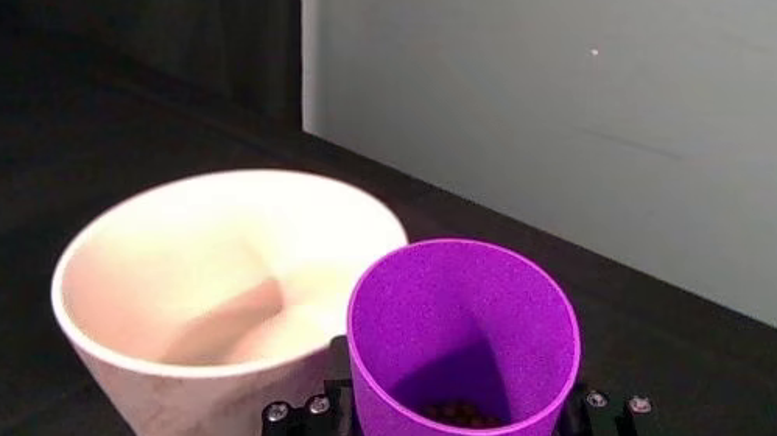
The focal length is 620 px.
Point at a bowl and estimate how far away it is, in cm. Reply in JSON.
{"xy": [179, 372], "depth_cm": 17.6}
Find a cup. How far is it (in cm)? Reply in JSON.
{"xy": [461, 341], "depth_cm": 15.9}
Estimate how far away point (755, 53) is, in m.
0.578
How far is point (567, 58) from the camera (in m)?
0.698
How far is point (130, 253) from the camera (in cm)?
25.9
